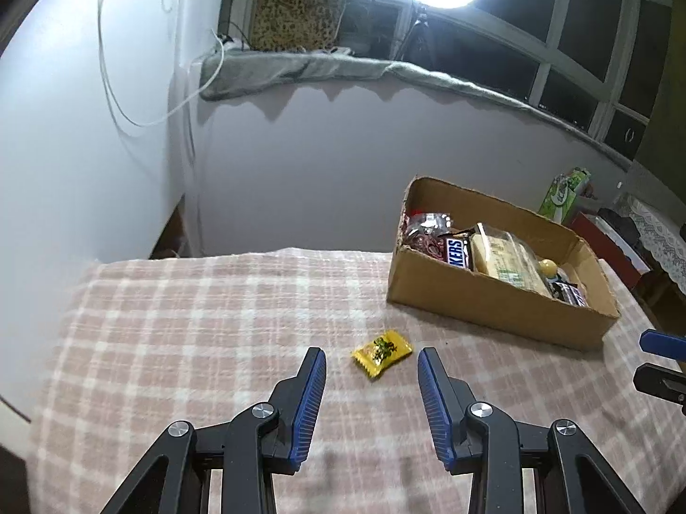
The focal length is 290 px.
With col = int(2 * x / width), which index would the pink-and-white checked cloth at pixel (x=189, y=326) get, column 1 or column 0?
column 0
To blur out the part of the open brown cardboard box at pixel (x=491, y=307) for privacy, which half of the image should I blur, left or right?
right
